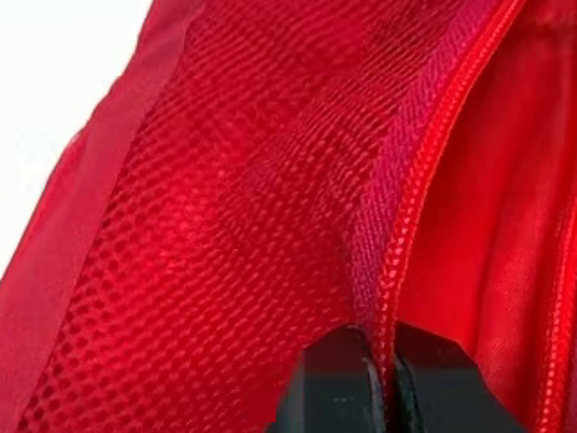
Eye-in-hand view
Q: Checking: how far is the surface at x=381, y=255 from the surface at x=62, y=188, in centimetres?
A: 9.9
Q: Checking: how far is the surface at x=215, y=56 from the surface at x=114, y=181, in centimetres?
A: 3.8
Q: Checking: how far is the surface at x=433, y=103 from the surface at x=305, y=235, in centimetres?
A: 3.0
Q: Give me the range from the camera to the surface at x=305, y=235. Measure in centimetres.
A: 12.0
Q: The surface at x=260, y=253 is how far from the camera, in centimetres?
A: 12.4
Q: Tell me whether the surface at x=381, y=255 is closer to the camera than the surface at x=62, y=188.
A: Yes
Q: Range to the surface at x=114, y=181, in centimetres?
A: 14.7
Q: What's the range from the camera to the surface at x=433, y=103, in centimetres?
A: 11.4
